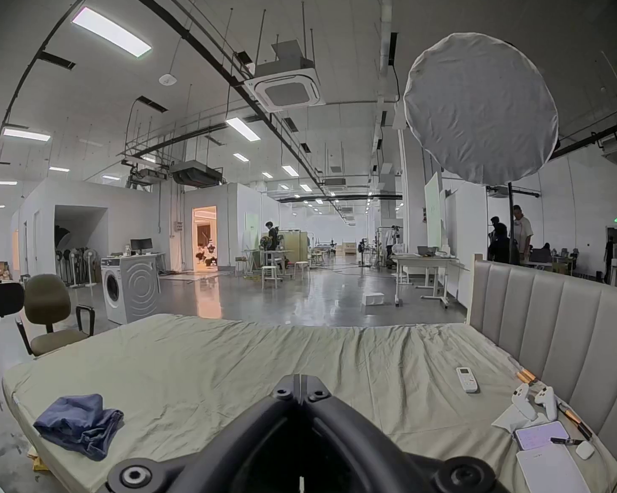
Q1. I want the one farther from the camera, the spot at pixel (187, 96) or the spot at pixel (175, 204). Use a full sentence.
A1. Ranking the spot at pixel (187, 96) and the spot at pixel (175, 204) by depth, the farther comes out as the spot at pixel (175, 204).

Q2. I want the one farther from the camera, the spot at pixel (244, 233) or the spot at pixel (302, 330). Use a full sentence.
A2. Ranking the spot at pixel (244, 233) and the spot at pixel (302, 330) by depth, the farther comes out as the spot at pixel (244, 233).

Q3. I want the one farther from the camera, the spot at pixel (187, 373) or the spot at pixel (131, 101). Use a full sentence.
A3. Ranking the spot at pixel (187, 373) and the spot at pixel (131, 101) by depth, the farther comes out as the spot at pixel (131, 101).

